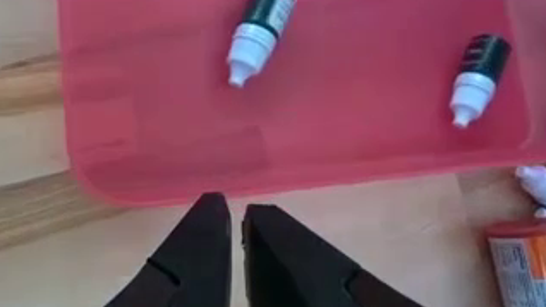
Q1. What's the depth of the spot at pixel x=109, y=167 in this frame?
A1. Around 21.5 centimetres

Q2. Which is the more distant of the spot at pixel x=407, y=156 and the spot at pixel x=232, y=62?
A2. The spot at pixel x=407, y=156

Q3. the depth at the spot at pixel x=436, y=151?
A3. Around 28.2 centimetres

